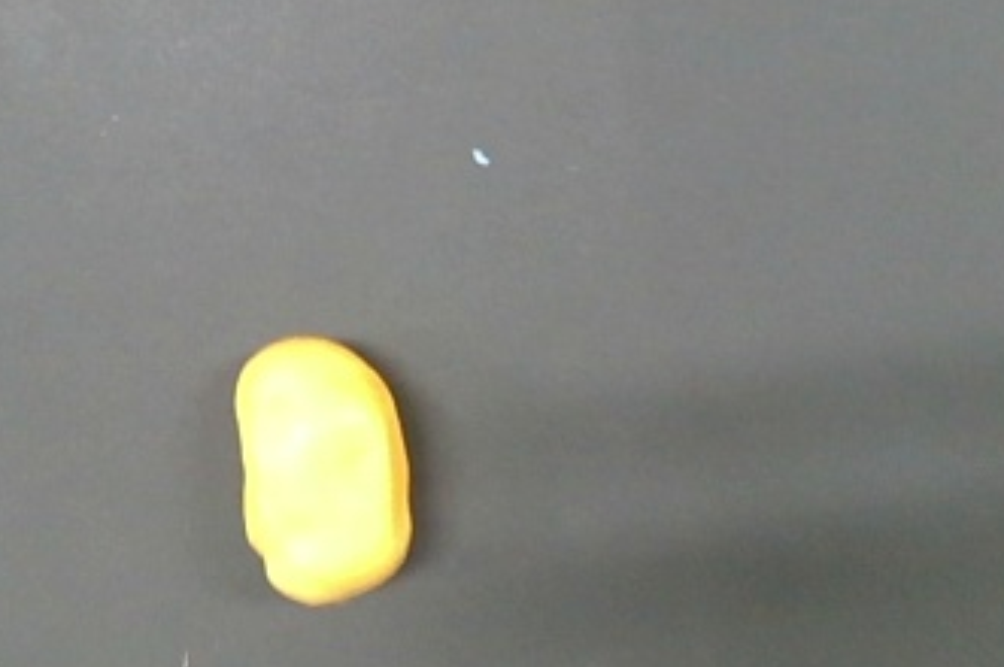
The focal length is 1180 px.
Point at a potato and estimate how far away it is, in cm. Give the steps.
Pixel: (326, 468)
Edge pixels: (316, 338), (336, 604)
Apparent span = √((336 - 316)² + (604 - 338)²) = 267 px
Actual span ≈ 9.4 cm
Depth = focal length · actual span / apparent span = 1180 · 9.4 / 267 = 41.5 cm
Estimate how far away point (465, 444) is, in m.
0.444
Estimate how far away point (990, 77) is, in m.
0.419
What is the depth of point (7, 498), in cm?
45.3
